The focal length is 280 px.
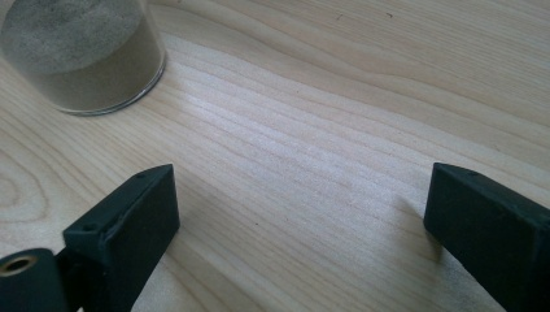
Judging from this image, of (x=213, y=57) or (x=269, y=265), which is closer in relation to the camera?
(x=269, y=265)

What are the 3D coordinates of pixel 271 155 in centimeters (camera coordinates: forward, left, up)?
(12.5, 0.1, 0.0)

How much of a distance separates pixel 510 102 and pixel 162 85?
0.577 ft

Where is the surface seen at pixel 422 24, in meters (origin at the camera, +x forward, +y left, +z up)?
(0.166, -0.087, 0.078)

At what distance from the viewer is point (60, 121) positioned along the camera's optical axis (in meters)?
0.13

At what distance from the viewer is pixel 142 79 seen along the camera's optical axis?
0.448 ft

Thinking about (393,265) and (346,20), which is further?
(346,20)

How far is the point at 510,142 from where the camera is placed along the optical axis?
0.13m

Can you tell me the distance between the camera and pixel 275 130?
0.429ft

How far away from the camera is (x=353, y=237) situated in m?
0.11

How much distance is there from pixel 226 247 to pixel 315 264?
0.03 meters

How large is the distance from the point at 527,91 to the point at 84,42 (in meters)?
0.21

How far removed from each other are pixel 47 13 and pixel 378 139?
0.14 meters

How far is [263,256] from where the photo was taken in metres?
0.11

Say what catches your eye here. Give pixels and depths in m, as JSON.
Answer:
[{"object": "powder jar", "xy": [81, 55], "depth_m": 0.111}]

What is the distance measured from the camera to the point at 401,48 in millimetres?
156

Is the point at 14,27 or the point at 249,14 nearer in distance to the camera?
the point at 14,27

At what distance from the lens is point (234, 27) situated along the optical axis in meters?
0.16
